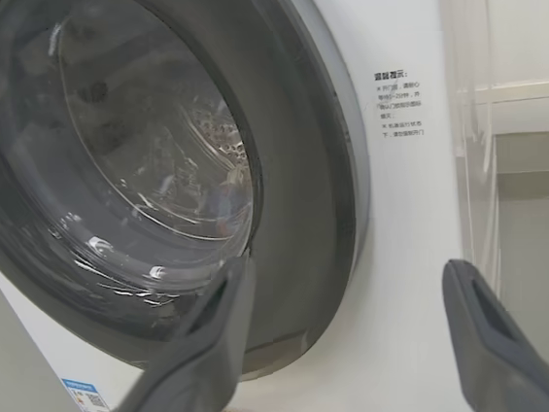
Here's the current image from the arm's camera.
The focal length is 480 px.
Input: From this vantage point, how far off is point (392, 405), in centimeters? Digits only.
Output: 46.1
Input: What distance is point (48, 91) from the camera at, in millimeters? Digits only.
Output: 509
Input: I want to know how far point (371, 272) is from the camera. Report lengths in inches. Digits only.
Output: 15.3
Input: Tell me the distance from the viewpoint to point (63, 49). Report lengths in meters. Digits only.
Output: 0.473
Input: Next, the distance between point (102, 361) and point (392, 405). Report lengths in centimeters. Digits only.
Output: 37.3
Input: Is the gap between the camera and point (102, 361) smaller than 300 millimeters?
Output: No
